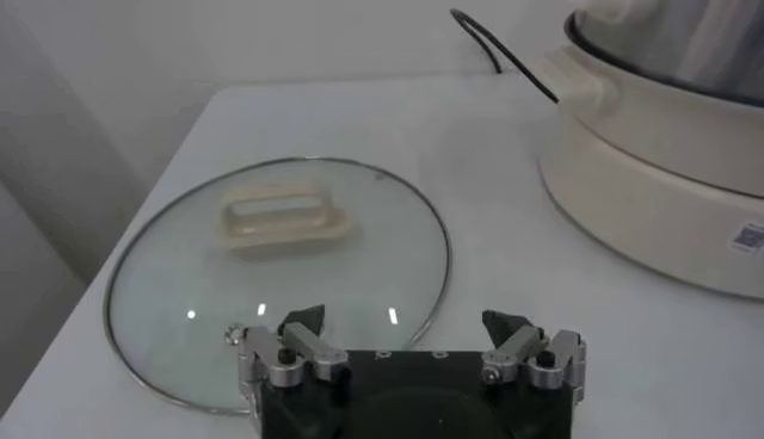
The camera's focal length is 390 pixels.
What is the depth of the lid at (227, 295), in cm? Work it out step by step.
Physical size ≈ 28.0 cm
Edges: (110, 342), (436, 213)
Size in the image = √((436 − 110)² + (342 − 213)²) = 351 px
Distance = focal length × physical size / size in the image = 390 × 28.0 / 351 = 31.1 cm
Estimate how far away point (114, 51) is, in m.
0.573
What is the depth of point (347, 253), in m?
0.338
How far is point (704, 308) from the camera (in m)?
0.295
